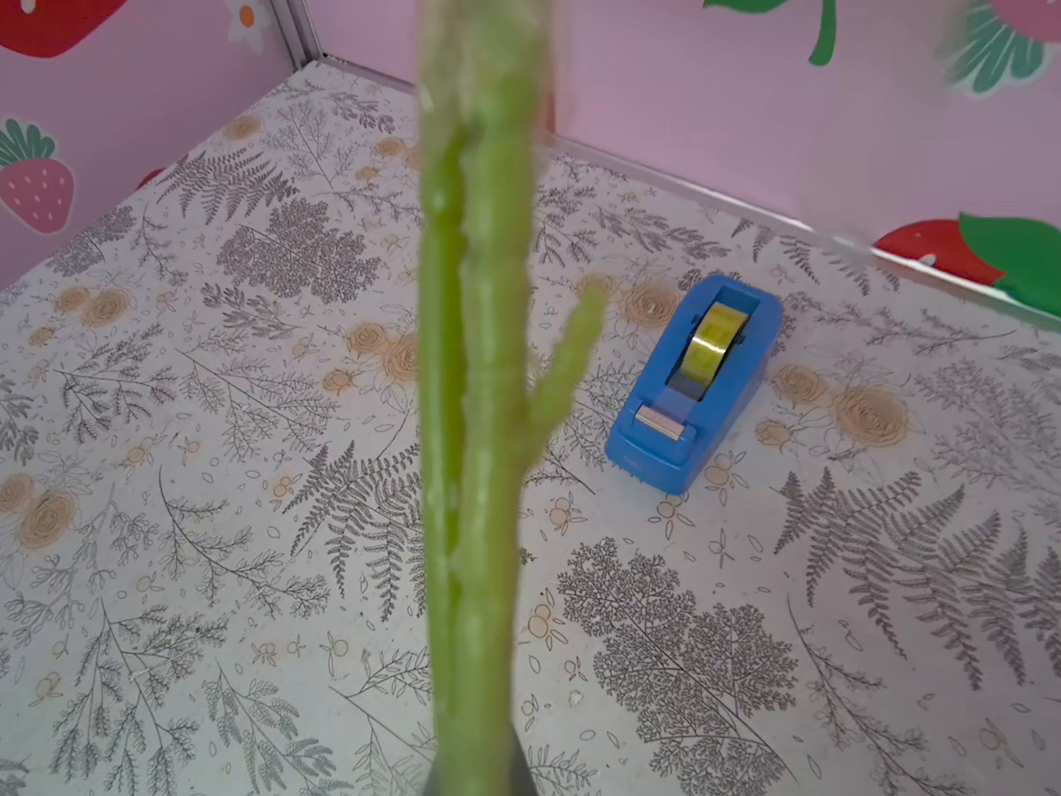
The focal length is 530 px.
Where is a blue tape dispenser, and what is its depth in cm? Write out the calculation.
Location: (695, 385)
Opposite edges: (641, 479), (752, 287)
Size in pixels = √((752 − 641)² + (479 − 287)²) = 222 px
Actual size ≈ 12.5 cm
Depth = focal length × actual size ÷ size in pixels = 530 × 12.5 ÷ 222 = 29.8 cm
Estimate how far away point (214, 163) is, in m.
0.533
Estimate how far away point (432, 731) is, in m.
0.267
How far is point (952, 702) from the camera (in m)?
0.245
